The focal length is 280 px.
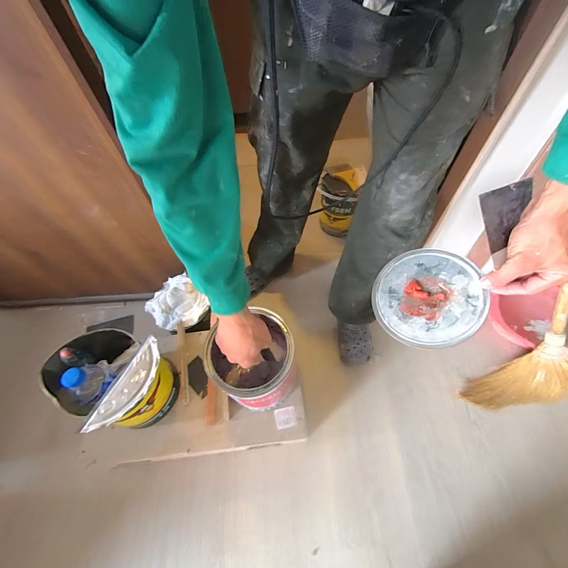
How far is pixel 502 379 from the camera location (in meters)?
0.826

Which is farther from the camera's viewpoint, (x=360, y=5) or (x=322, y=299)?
(x=322, y=299)

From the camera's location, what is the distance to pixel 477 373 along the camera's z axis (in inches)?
33.89

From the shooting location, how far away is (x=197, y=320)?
2.490 feet

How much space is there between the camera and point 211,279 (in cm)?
35.8

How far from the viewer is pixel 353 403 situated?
0.826 meters

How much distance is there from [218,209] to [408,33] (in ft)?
1.171

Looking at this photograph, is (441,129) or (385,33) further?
(441,129)

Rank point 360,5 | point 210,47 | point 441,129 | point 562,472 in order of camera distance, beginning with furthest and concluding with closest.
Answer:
point 562,472 > point 441,129 > point 360,5 > point 210,47

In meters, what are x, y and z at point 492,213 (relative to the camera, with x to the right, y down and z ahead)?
(0.253, -0.086, 0.339)

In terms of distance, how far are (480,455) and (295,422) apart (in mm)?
545

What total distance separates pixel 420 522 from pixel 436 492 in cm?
8.1

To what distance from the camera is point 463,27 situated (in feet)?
1.192

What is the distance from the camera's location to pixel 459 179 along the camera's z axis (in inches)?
23.61

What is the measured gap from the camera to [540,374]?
31.49 inches

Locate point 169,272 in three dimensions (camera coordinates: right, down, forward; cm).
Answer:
(-38.3, -3.7, 93.3)

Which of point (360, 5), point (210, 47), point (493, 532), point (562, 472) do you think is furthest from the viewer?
point (562, 472)

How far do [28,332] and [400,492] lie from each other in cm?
130.8

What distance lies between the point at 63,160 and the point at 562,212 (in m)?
0.823

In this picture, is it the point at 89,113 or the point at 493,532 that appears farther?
the point at 493,532

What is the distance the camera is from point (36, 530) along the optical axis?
2.236 ft

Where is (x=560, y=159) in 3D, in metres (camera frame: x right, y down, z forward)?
(0.309, -0.139, 0.311)

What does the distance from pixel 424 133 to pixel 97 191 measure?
2.235ft
